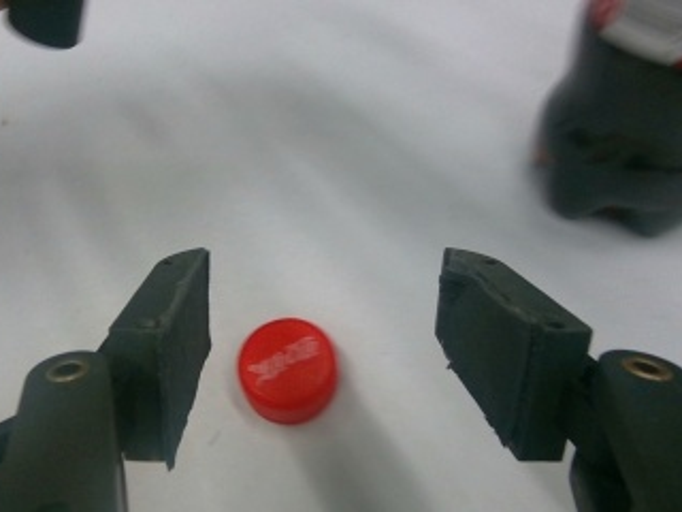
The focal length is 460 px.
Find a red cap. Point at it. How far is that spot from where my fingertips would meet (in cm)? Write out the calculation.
Where the fingertips would meet: at (318, 291), depth: about 11.2 cm
Red cap: at (288, 370), depth: about 13.3 cm
Forward = object depth - fingertip depth = 13.3 - 11.2 = 2.1 cm
Right of the fingertips: about -0.7 cm
Down from the fingertips: about 2.4 cm
Total distance = sqrt(forward^2 + right^2 + down^2) = sqrt(2.1^2 + (-0.7)^2 + 2.4^2) = 3.3 cm
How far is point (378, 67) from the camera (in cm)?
23.3
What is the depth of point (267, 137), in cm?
20.9
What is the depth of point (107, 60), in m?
0.267
